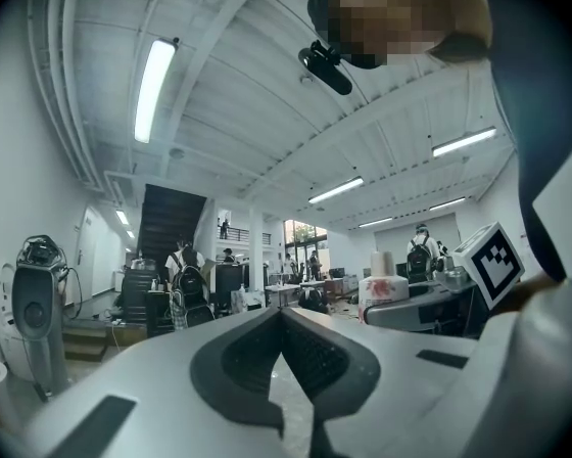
The spot at (165, 224) sits 3.0 m from the camera.
The camera sees the spot at (151, 142) at a depth of 1.6 m.
Straight-line distance, the spot at (161, 198) to the spot at (165, 224): 0.6 m.
